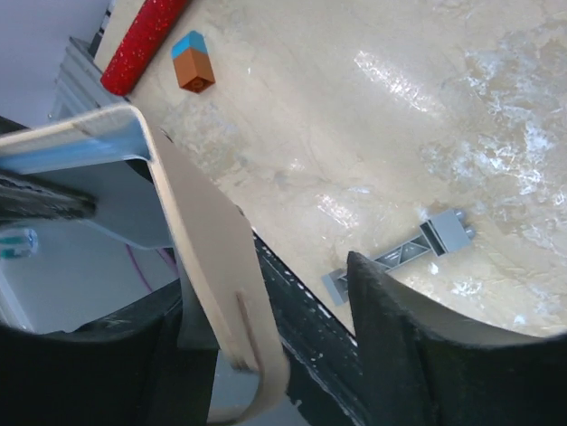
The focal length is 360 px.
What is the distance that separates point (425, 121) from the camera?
12.48 inches

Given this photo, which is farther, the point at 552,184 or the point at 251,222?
the point at 251,222

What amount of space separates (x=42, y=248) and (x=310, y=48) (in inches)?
24.01

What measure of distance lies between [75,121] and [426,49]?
0.995 feet

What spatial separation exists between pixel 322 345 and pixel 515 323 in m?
0.182

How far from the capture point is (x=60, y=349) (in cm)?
4.4

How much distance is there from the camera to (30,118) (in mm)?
619

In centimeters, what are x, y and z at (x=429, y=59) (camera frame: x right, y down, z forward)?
(12.9, -13.7, 31.3)

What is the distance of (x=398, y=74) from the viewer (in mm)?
327

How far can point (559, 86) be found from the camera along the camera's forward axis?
0.871 feet

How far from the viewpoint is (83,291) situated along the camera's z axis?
59.9 centimetres

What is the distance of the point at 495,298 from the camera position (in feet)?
0.962

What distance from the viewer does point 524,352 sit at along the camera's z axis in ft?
0.131

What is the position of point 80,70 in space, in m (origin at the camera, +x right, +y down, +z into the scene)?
(-0.332, -0.234, 0.586)

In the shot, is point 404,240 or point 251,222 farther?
point 251,222

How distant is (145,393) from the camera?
6.4 cm

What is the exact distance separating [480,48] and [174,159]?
0.296m

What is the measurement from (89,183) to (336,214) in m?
0.269

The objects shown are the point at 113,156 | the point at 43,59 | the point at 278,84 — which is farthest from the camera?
the point at 43,59

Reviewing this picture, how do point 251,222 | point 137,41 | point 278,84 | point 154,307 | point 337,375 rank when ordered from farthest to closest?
point 137,41 → point 251,222 → point 278,84 → point 337,375 → point 154,307

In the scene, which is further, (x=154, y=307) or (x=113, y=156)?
(x=113, y=156)

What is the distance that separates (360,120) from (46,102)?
57.2cm

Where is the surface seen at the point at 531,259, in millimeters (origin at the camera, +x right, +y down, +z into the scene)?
(199, 37, 279)
